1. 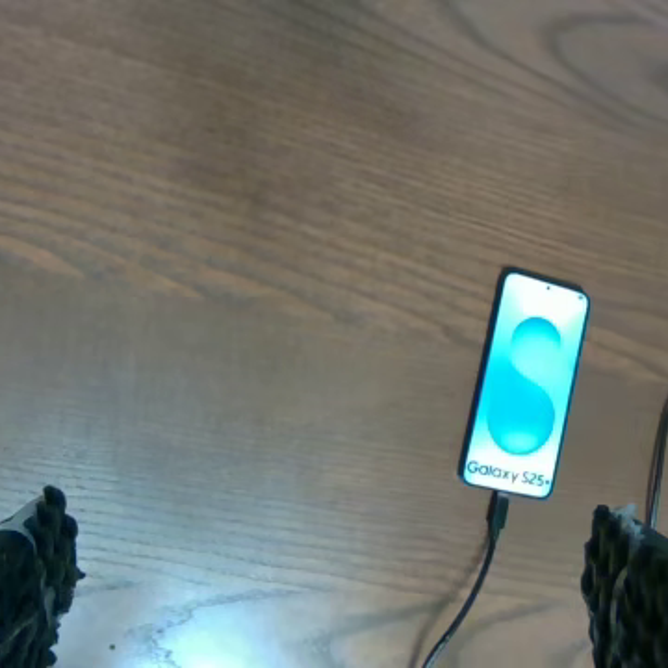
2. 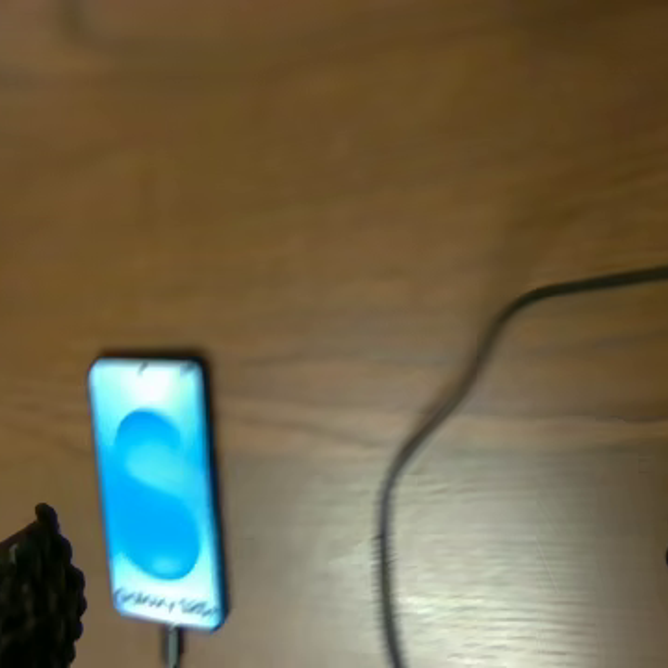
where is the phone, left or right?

left

